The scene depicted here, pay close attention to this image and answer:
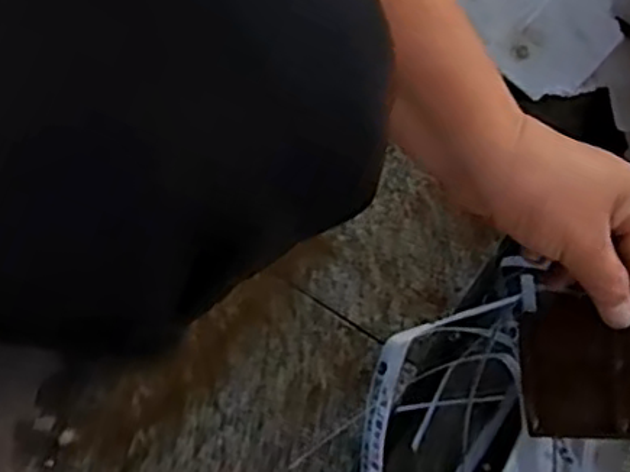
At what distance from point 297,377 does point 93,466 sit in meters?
0.152

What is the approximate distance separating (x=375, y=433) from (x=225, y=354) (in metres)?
0.124

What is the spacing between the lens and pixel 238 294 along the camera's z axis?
62.4 cm

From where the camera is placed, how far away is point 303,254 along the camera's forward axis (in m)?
0.641

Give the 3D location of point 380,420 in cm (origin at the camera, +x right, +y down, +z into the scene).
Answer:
(4.4, 12.5, 56.7)

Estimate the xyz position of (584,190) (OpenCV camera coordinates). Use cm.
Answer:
(12.8, -2.2, 39.3)

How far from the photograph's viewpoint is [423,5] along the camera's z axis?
0.365 m

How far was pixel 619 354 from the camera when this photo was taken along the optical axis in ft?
1.417

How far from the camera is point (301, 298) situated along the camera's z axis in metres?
0.626

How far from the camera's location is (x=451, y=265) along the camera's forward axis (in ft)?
2.072

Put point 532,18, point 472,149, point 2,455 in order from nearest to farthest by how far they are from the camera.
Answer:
point 472,149
point 2,455
point 532,18

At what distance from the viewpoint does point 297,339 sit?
612 mm

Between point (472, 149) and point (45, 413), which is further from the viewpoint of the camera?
point (45, 413)

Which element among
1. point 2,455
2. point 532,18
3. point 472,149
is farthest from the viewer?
point 532,18

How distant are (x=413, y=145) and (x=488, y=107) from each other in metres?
0.043

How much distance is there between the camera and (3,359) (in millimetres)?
605

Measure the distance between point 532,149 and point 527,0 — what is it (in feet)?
1.135

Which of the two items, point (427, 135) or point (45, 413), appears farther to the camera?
point (45, 413)

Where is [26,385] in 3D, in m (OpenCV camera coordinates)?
(-0.203, 0.106, 0.603)

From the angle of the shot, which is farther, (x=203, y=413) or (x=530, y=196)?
(x=203, y=413)

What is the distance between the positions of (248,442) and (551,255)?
27.6 cm

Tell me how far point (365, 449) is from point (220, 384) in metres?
0.114

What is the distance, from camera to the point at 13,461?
0.586m
